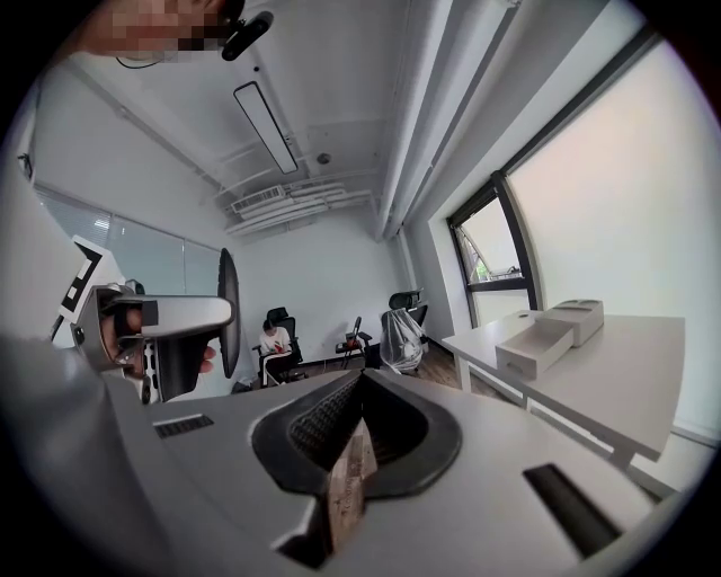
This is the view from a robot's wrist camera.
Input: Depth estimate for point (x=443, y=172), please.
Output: Around 1304 millimeters.
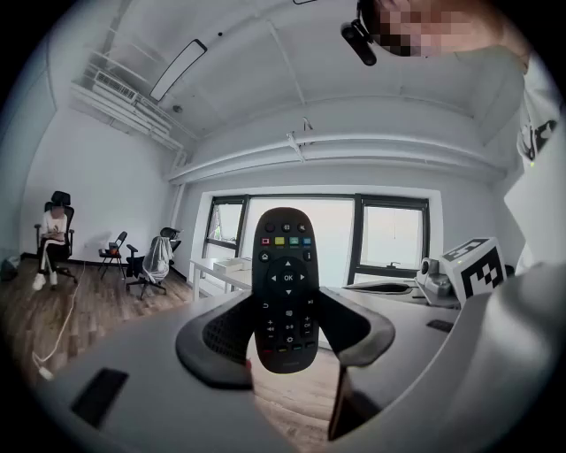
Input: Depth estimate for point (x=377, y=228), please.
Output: Around 1371 millimeters.
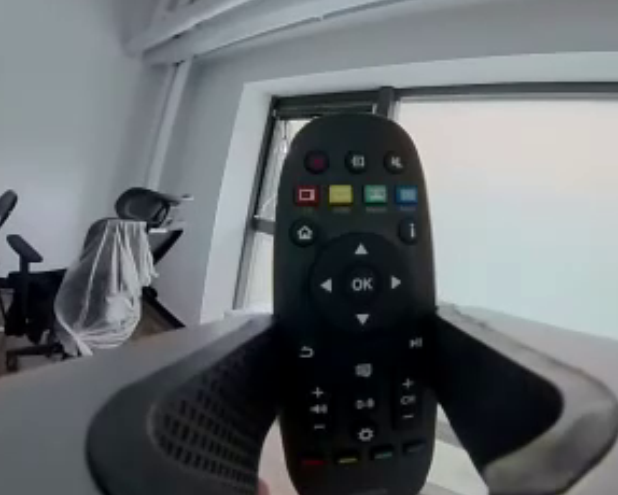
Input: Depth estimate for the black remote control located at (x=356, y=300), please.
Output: Around 105 millimeters.
